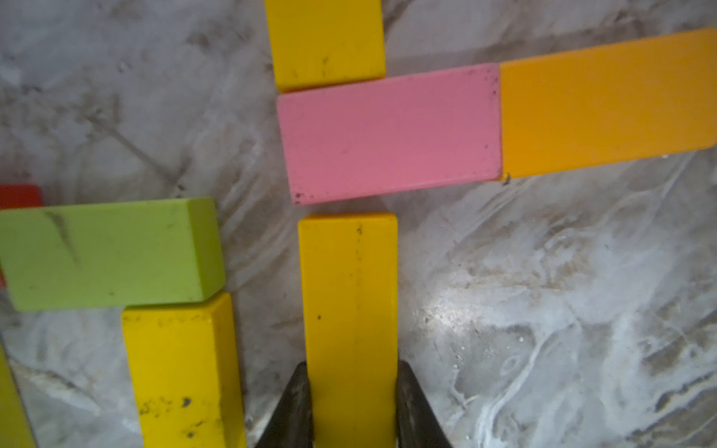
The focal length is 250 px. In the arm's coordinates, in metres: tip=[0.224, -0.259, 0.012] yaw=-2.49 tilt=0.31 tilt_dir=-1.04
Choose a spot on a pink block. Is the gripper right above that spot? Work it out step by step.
Pink block: at (404, 133)
Going straight down, the gripper lands at: (354, 375)
Gap right in the image ≈ 0.013 m
Gap up in the image ≈ 0.079 m
Image right, in the arm's axes = (cos(yaw), sin(yaw)) = (cos(-2.49), sin(-2.49)) = (-0.795, -0.606)
Image up, in the arm's axes = (-sin(yaw), cos(yaw)) = (0.606, -0.795)
Move = gap right × image right + gap up × image up = 0.013 × (-0.795, -0.606) + 0.079 × (0.606, -0.795) = (0.038, -0.071) m
New position = tip + move = (0.224, -0.259) + (0.038, -0.071) = (0.262, -0.330) m
Distance to move = √(0.038² + (-0.071)²) = 0.081 m
Lined up (within 0.02 m)? 0.081 ≥ 0.02, so no
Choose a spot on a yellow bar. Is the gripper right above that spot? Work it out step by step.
Yellow bar: at (347, 245)
Going straight down, the gripper lands at: (354, 375)
Gap right in the image ≈ -0.003 m
Gap up in the image ≈ 0.050 m
Image right, in the arm's axes = (cos(yaw), sin(yaw)) = (cos(-2.49), sin(-2.49)) = (-0.795, -0.606)
Image up, in the arm's axes = (-sin(yaw), cos(yaw)) = (0.606, -0.795)
Move = gap right × image right + gap up × image up = -0.003 × (-0.795, -0.606) + 0.050 × (0.606, -0.795) = (0.033, -0.038) m
New position = tip + move = (0.224, -0.259) + (0.033, -0.038) = (0.257, -0.297) m
Distance to move = √(0.033² + (-0.038)²) = 0.050 m
Lined up (within 0.02 m)? 0.050 ≥ 0.02, so no
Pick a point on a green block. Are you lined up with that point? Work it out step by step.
Green block: at (120, 254)
Going straight down, the gripper lands at: (354, 375)
Gap right in the image ≈ -0.071 m
Gap up in the image ≈ 0.048 m
Image right, in the arm's axes = (cos(yaw), sin(yaw)) = (cos(-2.49), sin(-2.49)) = (-0.795, -0.606)
Image up, in the arm's axes = (-sin(yaw), cos(yaw)) = (0.606, -0.795)
Move = gap right × image right + gap up × image up = -0.071 × (-0.795, -0.606) + 0.048 × (0.606, -0.795) = (0.086, 0.005) m
New position = tip + move = (0.224, -0.259) + (0.086, 0.005) = (0.310, -0.254) m
Distance to move = √(0.086² + 0.005²) = 0.086 m
Lined up (within 0.02 m)? 0.086 ≥ 0.02, so no
